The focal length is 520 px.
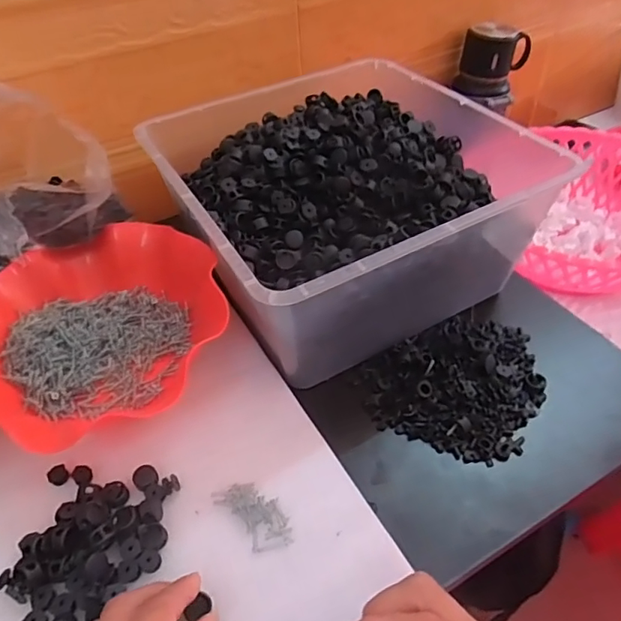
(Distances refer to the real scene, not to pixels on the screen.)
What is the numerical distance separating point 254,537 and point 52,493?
0.503 ft

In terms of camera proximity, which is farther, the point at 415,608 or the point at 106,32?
the point at 106,32

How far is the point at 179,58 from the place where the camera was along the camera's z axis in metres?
0.543

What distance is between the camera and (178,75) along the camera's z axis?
21.71 inches

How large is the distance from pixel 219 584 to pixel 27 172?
1.434 feet

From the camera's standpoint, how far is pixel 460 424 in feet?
1.307

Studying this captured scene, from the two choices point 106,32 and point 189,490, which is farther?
point 106,32

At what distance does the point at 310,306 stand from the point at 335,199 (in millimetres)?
159

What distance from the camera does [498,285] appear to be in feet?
1.644

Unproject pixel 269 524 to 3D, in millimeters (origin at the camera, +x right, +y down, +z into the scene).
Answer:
(-28, 146, 352)

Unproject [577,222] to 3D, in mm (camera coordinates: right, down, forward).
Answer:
(359, -119, 695)

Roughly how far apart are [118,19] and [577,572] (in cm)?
121.8

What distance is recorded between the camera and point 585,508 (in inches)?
39.85

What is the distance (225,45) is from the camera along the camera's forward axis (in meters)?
0.559

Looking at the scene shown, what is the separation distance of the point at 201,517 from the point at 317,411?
0.124 meters

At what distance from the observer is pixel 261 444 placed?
15.75 inches

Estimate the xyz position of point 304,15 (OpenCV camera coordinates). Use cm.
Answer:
(-0.7, -32.9, 57.5)

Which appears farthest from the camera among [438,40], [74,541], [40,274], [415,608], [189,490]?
[438,40]

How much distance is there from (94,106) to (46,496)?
0.378 meters

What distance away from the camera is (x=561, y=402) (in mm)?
423

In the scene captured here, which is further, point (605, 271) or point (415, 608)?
point (605, 271)

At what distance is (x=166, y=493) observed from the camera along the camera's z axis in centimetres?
37.2

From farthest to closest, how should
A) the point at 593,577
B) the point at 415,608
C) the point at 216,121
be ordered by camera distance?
the point at 593,577 > the point at 216,121 > the point at 415,608
